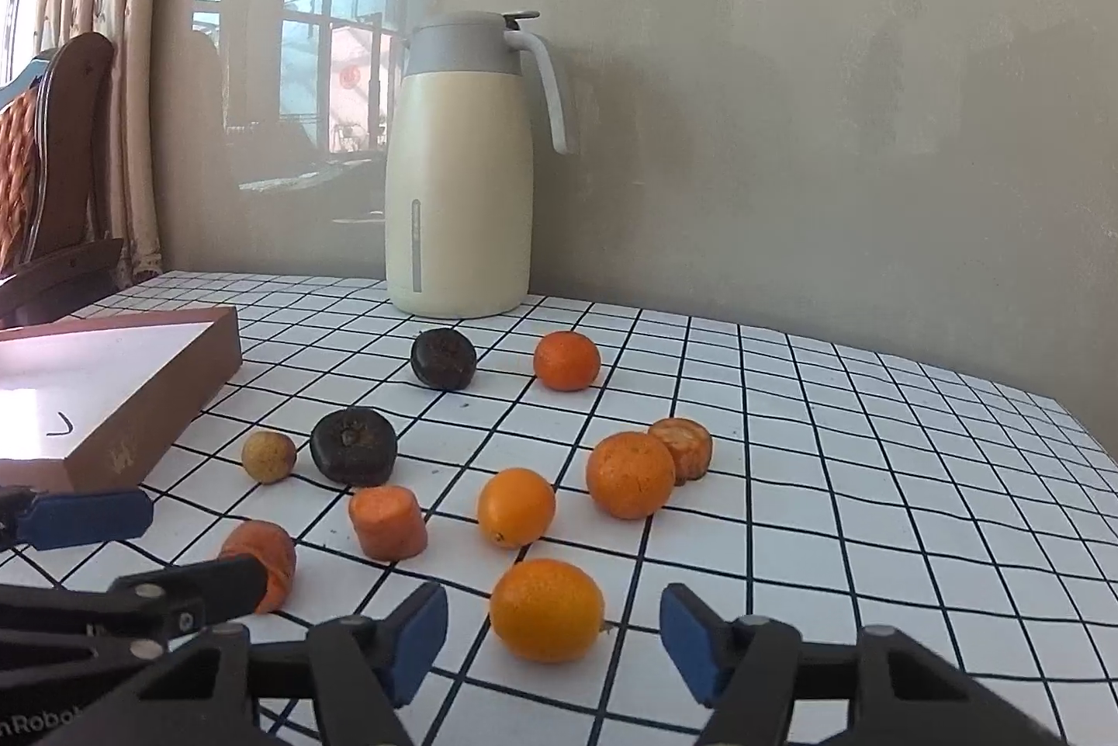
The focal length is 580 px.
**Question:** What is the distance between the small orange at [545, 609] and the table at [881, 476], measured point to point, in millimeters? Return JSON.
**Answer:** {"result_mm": 236}

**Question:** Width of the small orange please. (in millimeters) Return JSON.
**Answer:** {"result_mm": 38}

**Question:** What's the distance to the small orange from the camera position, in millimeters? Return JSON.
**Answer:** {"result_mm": 176}

